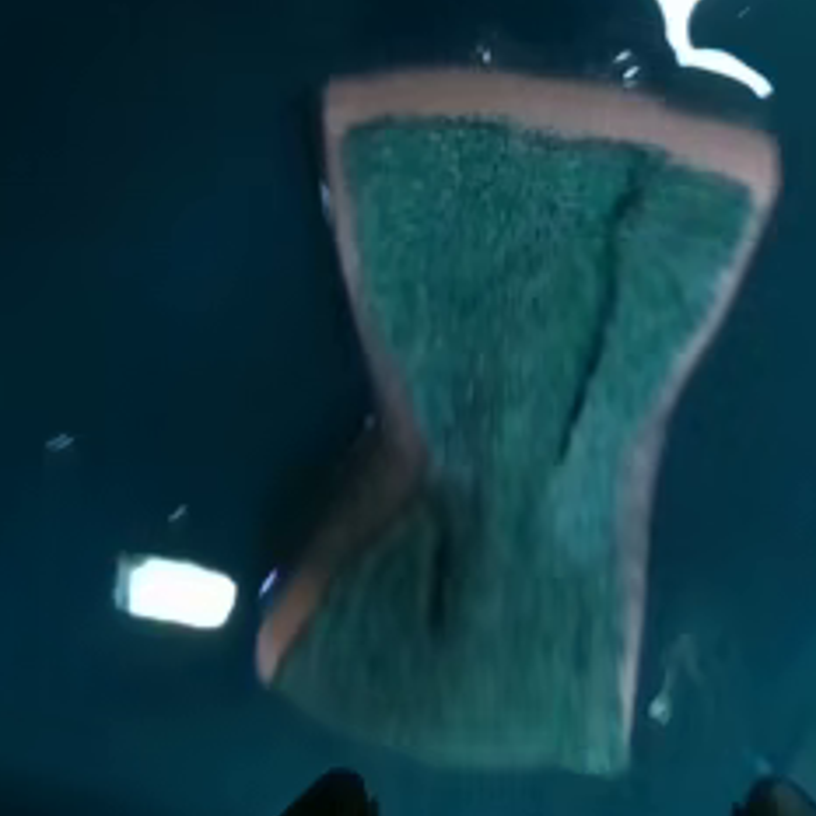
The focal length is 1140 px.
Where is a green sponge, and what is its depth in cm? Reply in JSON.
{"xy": [499, 425], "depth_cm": 14.2}
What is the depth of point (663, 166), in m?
0.13
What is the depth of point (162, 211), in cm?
14.9
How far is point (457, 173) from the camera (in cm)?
13.1
